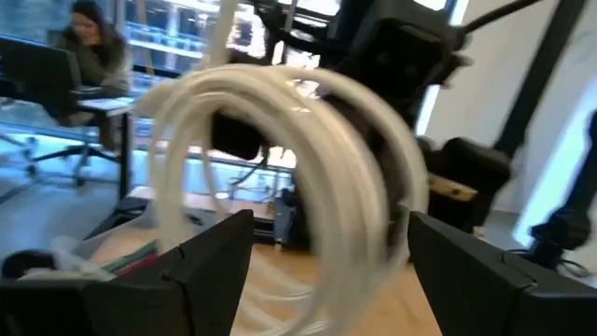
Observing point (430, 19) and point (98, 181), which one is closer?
point (430, 19)

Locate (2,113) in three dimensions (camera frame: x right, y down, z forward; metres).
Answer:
(-2.791, -0.537, 2.796)

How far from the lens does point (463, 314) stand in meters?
0.074

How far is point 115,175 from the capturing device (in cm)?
254.3

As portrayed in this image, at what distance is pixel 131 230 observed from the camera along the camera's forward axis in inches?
22.14

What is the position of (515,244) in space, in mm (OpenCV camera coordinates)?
(2055, 702, 2872)

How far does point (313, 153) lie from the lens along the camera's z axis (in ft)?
0.356

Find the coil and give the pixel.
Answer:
(279, 160)

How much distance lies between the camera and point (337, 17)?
0.223 metres

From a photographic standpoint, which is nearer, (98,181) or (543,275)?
(543,275)

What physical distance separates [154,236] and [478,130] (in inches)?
138.91

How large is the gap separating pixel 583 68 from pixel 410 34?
3634 millimetres

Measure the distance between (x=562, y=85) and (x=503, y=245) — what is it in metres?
1.655

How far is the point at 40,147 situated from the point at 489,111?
173.57 inches

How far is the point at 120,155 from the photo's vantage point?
6.149 ft

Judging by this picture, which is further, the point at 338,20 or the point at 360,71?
the point at 338,20

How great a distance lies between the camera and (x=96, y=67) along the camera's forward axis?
194.2 centimetres

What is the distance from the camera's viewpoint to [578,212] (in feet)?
2.229
